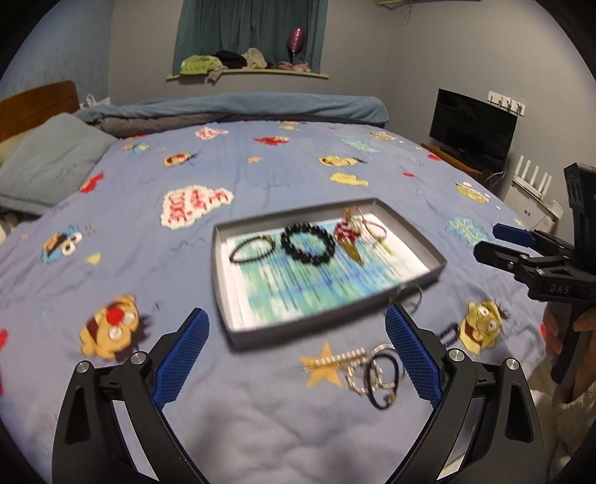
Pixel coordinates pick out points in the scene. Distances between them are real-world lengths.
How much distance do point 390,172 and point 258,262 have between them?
19.76 inches

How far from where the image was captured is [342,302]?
26.4cm

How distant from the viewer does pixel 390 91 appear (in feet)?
6.309

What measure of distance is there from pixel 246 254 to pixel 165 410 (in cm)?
23.3

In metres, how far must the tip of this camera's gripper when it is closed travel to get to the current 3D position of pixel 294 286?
0.152

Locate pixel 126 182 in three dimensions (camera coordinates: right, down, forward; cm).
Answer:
(-45.7, -16.8, 46.7)

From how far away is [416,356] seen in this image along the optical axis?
72 mm

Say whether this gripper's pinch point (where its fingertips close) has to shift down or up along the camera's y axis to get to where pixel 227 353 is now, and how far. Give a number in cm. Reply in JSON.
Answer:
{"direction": "down", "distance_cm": 7.4}

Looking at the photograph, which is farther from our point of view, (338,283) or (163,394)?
(338,283)

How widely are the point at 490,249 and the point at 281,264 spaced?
25.2 centimetres

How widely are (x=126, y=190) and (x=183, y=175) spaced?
6.17 inches

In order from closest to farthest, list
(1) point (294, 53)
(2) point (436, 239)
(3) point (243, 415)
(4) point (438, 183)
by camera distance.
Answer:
(3) point (243, 415) → (2) point (436, 239) → (4) point (438, 183) → (1) point (294, 53)

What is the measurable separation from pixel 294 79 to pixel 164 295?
2375 mm

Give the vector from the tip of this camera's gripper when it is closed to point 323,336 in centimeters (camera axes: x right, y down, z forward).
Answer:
(2.7, 6.2, 10.0)

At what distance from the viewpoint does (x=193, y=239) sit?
1.107 ft

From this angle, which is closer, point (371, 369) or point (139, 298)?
point (371, 369)

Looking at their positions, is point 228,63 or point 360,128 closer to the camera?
point 360,128

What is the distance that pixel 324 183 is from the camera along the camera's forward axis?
0.514 m

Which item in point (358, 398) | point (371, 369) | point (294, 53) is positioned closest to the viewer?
point (358, 398)

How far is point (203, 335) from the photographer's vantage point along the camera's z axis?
0.098 metres

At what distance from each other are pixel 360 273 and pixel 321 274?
53mm

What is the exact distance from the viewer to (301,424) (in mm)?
163

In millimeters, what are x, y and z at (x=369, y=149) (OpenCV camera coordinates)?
(264, -356, 768)

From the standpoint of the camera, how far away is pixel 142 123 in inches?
32.19

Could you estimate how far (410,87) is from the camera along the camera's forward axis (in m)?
1.645

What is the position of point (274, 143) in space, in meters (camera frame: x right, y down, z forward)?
(-0.080, -0.354, 0.737)

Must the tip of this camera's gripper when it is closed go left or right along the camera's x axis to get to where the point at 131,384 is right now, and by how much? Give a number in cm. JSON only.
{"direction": "left", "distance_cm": 5.2}
